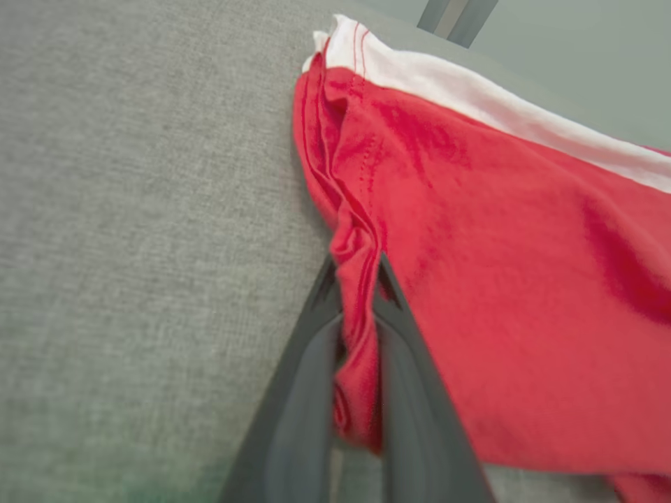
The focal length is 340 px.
closest to lens, the spot at pixel (94, 292) or the spot at pixel (611, 276) - The spot at pixel (94, 292)
camera depth of the spot at pixel (583, 365) - 0.107 m
true distance the spot at pixel (387, 314) to the spot at pixel (667, 265) - 0.132 m
the spot at pixel (43, 144) depth (from camera) - 0.094 m
straight-line distance the spot at pixel (507, 382) to the spot at pixel (43, 144) - 0.147 m
camera-to-spot at pixel (507, 382) distance - 0.097 m
more distant: the spot at pixel (387, 314) or the spot at pixel (667, 265) - The spot at pixel (667, 265)
